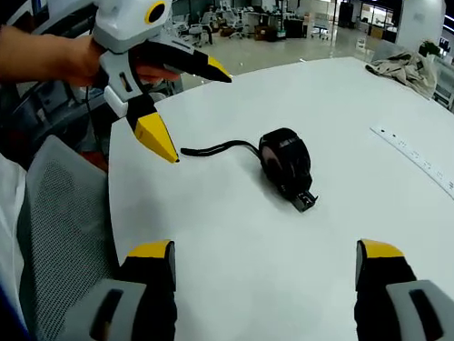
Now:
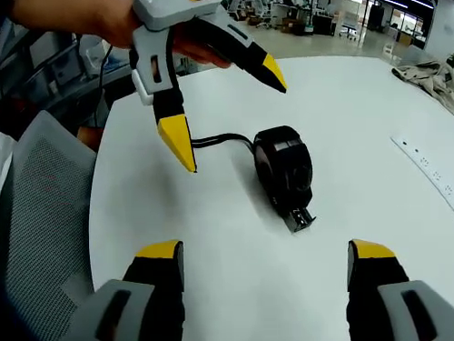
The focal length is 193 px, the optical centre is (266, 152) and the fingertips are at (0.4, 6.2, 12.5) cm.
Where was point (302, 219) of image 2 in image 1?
[307, 199]
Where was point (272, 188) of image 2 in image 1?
[279, 180]
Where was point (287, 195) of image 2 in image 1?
[294, 182]
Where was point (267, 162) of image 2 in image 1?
[274, 157]
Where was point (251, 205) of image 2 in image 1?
[263, 196]
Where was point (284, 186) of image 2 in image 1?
[291, 175]
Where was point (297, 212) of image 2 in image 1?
[302, 195]
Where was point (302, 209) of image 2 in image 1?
[305, 192]
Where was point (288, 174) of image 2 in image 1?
[292, 164]
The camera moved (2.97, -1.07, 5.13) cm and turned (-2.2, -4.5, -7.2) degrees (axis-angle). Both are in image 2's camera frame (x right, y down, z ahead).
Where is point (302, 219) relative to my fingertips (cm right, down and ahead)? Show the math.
Match in image 1: (307, 199)
Lens distortion: small
Corrected for the turn = (307, 199) rotated by (2.2, 4.5, 7.2) degrees = (317, 198)
Shift in y = 198 − 219 = -21 px
Pixels from centre = 198 − 152 = 46 px
Depth = (focal length × move down − pixels from centre × move ahead) / shift = (193 × (-1.07) − 46 × 5.13) / (-21) = (-206.51 − 235.98) / (-21) = -442.49 / (-21) = 21.1 cm
Right of the camera ≈ 4.1 cm
Down from the camera ≈ 7.7 cm
From the fingertips = (right, down, depth) − fingertips = (4.1, 7.7, 21.1) − (0.4, 6.2, 12.5) = (3.7, 1.5, 8.6) cm
Would the fingertips close on that exact spot? no
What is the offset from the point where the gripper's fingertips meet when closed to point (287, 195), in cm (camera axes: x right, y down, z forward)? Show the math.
Match in image 1: (294, 182)
Lens distortion: small
Corrected for the turn = (294, 182) rotated by (2.2, 4.5, 7.2) degrees = (306, 179)
Shift in x = 306 − 287 = 19 px
Pixels from centre = 306 − 266 = 40 px
Depth = (focal length × move right − pixels from centre × move ahead) / shift = (193 × 2.97 − 40 × 5.13) / 19 = (573.21 − 205.2) / 19 = 368.01 / 19 = 19.4 cm
Right of the camera = (x − centre x) × depth / focal length = (287 − 266) × 19.4 / 193 = 2.1 cm
Down from the camera = (y − centre y) × depth / focal length = (195 − 152) × 19.4 / 193 = 4.3 cm
From the fingertips = (right, down, depth) − fingertips = (2.1, 4.3, 19.4) − (0.4, 6.2, 12.5) = (1.7, -1.9, 6.9) cm
Would the fingertips close on that exact spot? no
